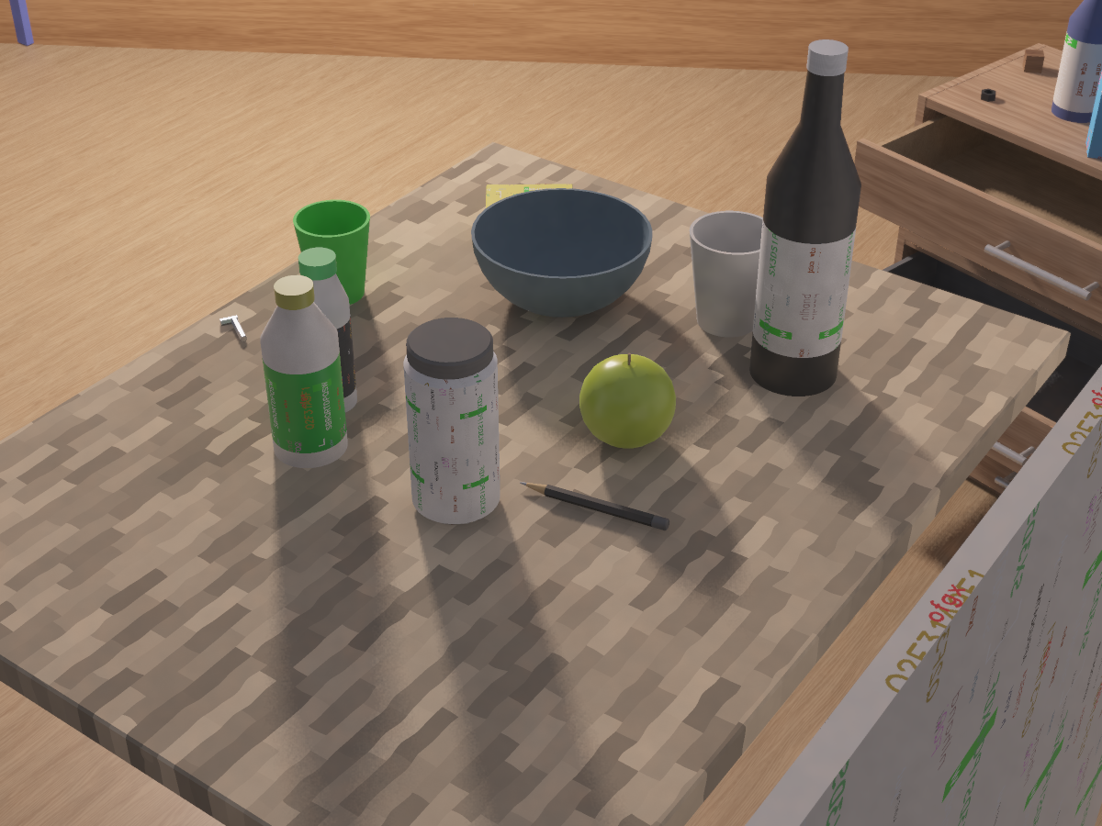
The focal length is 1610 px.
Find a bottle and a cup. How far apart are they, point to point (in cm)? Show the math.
Bottle: pixel (807, 240), depth ~ 128.8 cm
Cup: pixel (725, 272), depth ~ 140.2 cm
Offset in the image plane ~ 5.5 cm
Depth offset = 140.2 - 128.8 = 11.4 cm
Total distance = sqrt(offset in the image plane**2 + depth offset**2) = sqrt(5.5**2 + 11.4**2) = 12.7 cm
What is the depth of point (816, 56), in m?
1.22
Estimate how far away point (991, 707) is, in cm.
100.7
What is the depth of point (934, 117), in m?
2.27
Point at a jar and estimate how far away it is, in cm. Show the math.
Position in the image: (453, 420)
Edges: (449, 317), (454, 524)
Apparent span = sqrt((454 - 449)**2 + (524 - 317)**2) = 207 px
Actual span ~ 16.0 cm
Distance from the camera = focal length * actual span / apparent span = 1610 * 16.0 / 207 = 124.4 cm
